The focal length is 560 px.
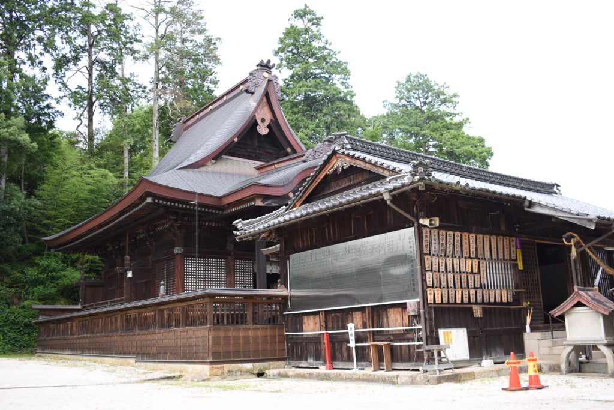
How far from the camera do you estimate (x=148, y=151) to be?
126 feet

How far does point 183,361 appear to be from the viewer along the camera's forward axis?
42.0 ft

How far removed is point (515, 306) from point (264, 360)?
5677 mm

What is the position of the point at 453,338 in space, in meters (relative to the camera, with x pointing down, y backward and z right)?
(2.49, -10.39, 2.74)

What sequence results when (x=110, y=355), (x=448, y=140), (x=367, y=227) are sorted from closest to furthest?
(x=367, y=227) < (x=110, y=355) < (x=448, y=140)

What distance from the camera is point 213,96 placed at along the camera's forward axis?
132 feet

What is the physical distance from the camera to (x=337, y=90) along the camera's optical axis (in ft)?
115

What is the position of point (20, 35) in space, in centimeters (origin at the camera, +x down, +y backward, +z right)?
(-957, -3145, -1623)

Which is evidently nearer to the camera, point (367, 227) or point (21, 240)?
point (367, 227)

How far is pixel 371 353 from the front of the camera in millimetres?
10719

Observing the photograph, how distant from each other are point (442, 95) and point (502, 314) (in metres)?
32.0

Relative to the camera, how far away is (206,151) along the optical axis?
19.8m

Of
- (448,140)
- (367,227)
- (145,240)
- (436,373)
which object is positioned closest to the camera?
(436,373)

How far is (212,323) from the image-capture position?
12.3 m

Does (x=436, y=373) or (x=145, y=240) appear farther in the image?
(x=145, y=240)

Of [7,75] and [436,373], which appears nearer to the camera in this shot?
[436,373]

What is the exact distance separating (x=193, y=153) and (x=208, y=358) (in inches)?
400

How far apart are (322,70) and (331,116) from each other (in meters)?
3.34

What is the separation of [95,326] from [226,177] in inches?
254

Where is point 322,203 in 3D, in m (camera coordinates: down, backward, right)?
(-0.03, -11.72, 0.33)

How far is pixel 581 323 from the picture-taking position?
970cm

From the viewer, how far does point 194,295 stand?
12.3 meters

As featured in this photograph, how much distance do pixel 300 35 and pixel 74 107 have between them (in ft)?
49.9
